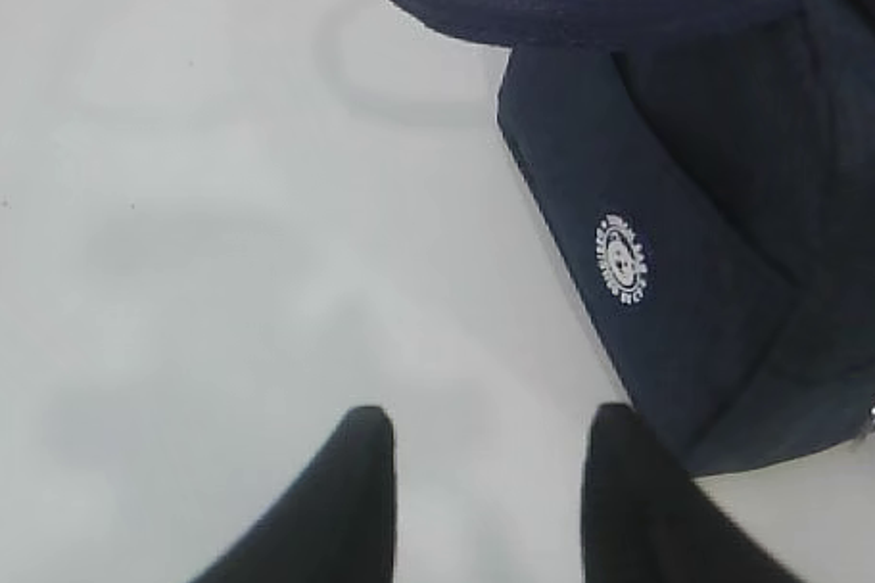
Ignoring sideways offset, the bag at column 780, row 121 is ahead of the fingertips along the gripper's axis by 160 millimetres.
The lateral correction needed for the bag at column 780, row 121 is to the right.
